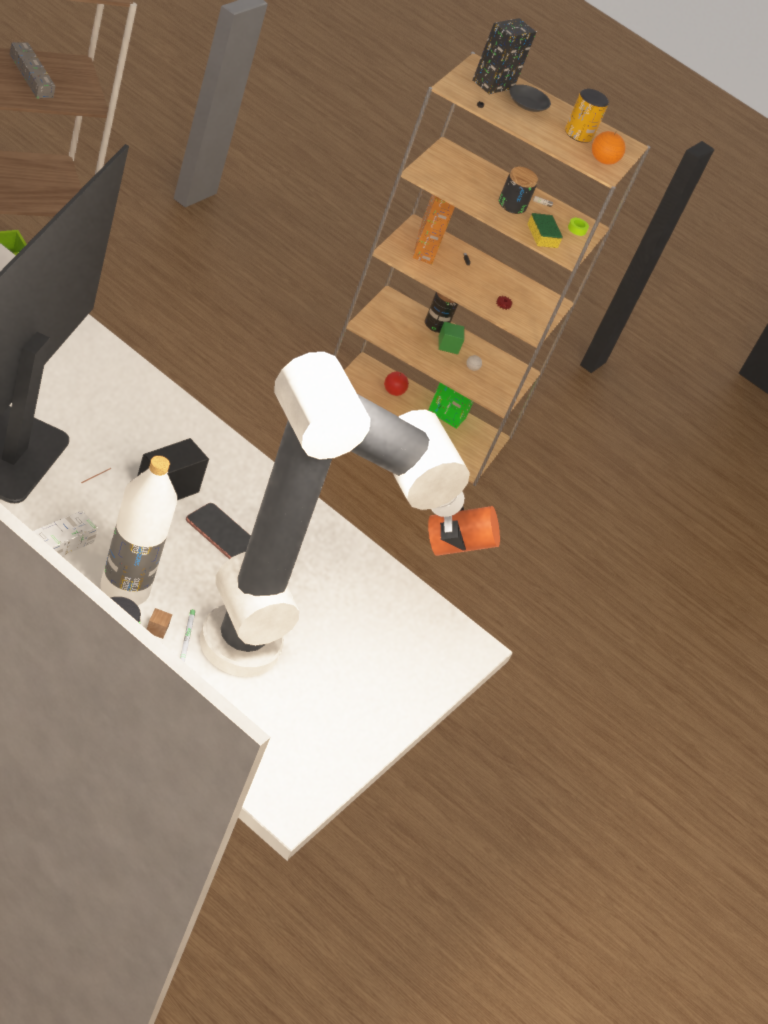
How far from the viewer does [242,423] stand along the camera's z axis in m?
4.482

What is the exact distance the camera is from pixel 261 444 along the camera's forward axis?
14.584ft

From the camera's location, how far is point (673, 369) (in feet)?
17.265

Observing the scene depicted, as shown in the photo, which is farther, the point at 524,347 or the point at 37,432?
the point at 524,347

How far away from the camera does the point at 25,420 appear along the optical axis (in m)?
2.929

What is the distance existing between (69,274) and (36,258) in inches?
8.62

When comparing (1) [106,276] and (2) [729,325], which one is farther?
(2) [729,325]

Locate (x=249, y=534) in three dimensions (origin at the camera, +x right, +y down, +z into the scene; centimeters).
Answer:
(-24.9, 4.2, 304.2)

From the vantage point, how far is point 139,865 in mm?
2321

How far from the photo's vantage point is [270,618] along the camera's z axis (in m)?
2.727

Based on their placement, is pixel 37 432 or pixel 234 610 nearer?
pixel 234 610

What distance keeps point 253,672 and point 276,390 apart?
1.854 feet

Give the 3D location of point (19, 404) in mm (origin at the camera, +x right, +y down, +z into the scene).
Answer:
(-641, -189, 2889)

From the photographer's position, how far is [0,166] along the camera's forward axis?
14.499 ft

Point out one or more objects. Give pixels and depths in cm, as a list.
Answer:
- bottle (140, 534): 272.1 cm
- phone (219, 530): 302.6 cm

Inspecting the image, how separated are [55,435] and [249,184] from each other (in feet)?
7.887

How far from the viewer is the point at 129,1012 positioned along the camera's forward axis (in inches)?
99.58

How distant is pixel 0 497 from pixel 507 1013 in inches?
59.91
